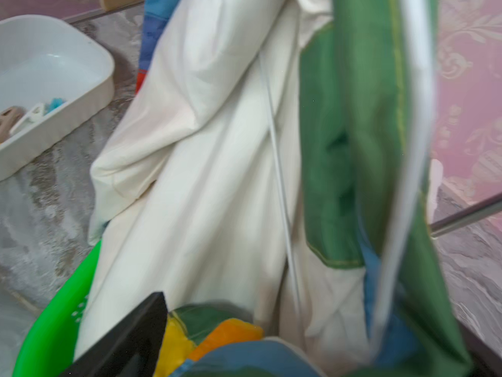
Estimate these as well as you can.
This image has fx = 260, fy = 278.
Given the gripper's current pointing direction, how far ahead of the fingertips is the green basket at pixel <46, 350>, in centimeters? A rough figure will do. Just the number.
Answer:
6
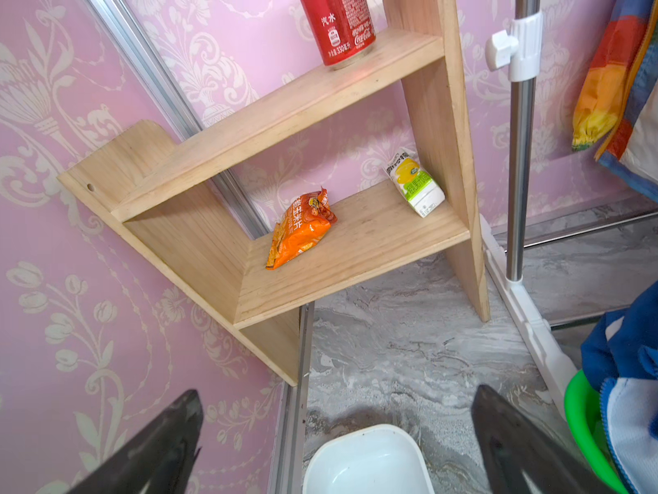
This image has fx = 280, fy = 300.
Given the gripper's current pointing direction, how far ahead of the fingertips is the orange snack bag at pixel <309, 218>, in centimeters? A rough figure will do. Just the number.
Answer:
35
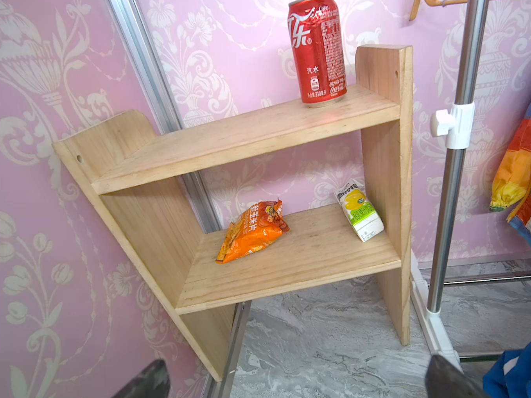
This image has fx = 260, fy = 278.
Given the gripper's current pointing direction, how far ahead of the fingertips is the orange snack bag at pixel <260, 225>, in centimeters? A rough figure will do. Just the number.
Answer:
35
